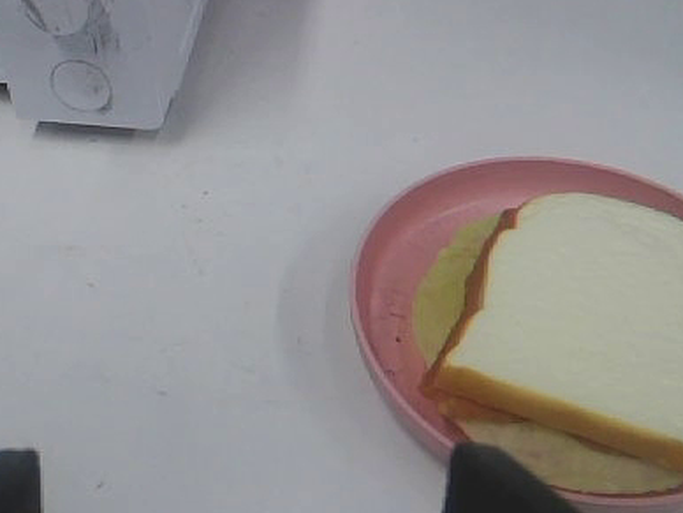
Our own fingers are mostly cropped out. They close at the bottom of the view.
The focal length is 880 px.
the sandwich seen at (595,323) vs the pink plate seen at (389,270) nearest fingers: sandwich
